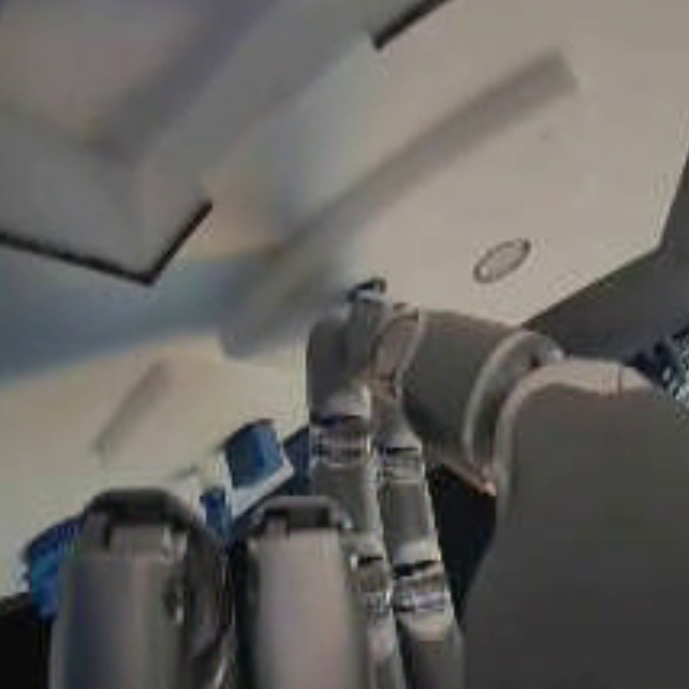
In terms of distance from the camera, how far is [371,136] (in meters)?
0.094

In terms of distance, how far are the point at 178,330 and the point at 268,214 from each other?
4.0 centimetres

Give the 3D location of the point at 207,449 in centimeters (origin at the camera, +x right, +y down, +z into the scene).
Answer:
(-6.2, 3.4, 19.1)

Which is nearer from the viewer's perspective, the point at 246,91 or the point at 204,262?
the point at 246,91

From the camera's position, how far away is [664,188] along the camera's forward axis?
152 millimetres

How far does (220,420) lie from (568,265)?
164 mm

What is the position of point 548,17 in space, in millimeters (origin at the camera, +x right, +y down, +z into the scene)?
(37, -59, 79)

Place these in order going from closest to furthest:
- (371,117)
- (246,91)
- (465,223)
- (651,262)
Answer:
(246,91) → (371,117) → (465,223) → (651,262)

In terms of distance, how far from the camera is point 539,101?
0.319 ft

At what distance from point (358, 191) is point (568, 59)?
0.056 m

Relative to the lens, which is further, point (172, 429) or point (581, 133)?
point (172, 429)

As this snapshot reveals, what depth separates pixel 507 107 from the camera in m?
0.097

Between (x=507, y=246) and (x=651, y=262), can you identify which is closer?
(x=507, y=246)

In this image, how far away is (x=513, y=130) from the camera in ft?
0.335

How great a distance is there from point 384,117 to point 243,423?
0.402 ft

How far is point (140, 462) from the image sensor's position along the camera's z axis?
17.4 cm

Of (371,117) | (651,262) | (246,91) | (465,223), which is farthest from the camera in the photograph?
(651,262)

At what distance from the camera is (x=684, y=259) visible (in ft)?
0.788

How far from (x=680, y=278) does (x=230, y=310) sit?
334 millimetres

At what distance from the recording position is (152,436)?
0.163m

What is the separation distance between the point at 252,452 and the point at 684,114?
7.52 inches

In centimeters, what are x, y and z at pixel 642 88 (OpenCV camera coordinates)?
(7.8, -6.6, 10.1)

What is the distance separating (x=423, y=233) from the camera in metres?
0.127
